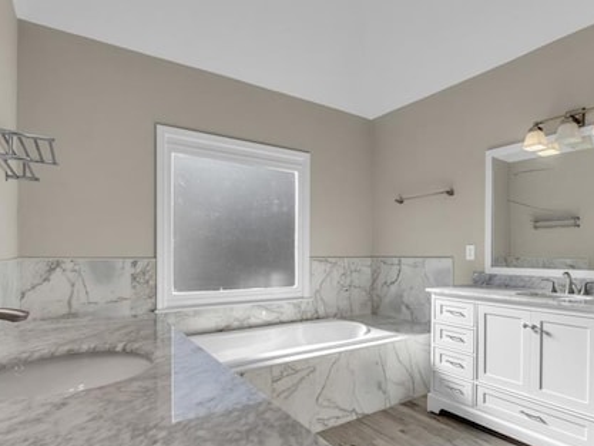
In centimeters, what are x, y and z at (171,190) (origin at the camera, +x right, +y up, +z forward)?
(-90, 23, 296)

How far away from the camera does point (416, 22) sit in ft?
9.21

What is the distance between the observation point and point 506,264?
2614mm

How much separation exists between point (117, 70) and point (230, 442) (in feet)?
9.24

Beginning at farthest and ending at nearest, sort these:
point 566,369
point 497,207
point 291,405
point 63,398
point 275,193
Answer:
point 275,193 → point 497,207 → point 291,405 → point 566,369 → point 63,398

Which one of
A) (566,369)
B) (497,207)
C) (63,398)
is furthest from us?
(497,207)

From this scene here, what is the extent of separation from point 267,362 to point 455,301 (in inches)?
50.4

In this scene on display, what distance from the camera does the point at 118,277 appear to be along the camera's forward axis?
2.73 meters

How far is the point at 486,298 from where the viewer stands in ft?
7.09

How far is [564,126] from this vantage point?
7.17ft

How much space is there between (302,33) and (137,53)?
1.18 metres

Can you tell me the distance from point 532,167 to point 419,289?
138 centimetres

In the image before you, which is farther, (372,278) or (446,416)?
(372,278)

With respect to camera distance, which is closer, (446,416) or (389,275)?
(446,416)

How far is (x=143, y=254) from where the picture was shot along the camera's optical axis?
2.83 m

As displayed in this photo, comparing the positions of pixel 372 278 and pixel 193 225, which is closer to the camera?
pixel 193 225

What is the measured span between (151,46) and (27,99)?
2.72 ft

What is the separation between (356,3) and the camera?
2975 millimetres

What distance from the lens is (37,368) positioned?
3.94 ft

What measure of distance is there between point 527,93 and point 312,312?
96.7 inches

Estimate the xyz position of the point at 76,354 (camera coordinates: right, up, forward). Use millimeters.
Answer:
(-687, -422, 1280)

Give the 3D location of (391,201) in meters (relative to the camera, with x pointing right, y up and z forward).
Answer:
(0.95, 0.20, 3.66)

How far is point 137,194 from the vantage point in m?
2.84
